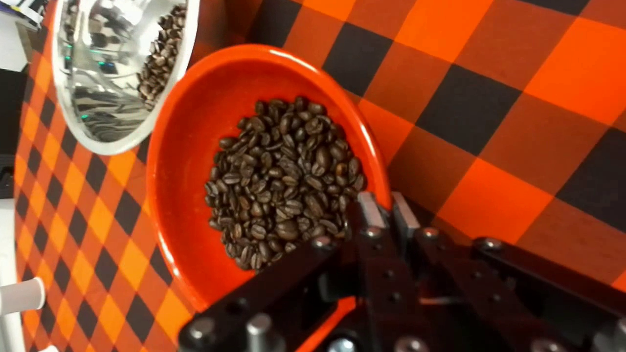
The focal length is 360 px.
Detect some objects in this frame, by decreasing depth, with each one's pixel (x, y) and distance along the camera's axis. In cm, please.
- shiny metal bowl: [100, 48]; 34.6 cm
- brown coffee bean: [256, 210]; 22.5 cm
- brown coffee bean: [257, 231]; 22.5 cm
- brown coffee bean: [257, 123]; 22.5 cm
- brown coffee bean: [264, 250]; 22.4 cm
- brown coffee bean: [264, 197]; 22.3 cm
- brown coffee bean: [287, 230]; 21.7 cm
- brown coffee bean: [293, 207]; 21.5 cm
- brown coffee bean: [284, 125]; 21.2 cm
- brown coffee bean: [314, 182]; 20.8 cm
- brown coffee bean: [314, 108]; 20.6 cm
- brown coffee bean: [323, 158]; 20.3 cm
- brown coffee bean: [340, 154]; 20.1 cm
- brown coffee bean: [359, 184]; 19.9 cm

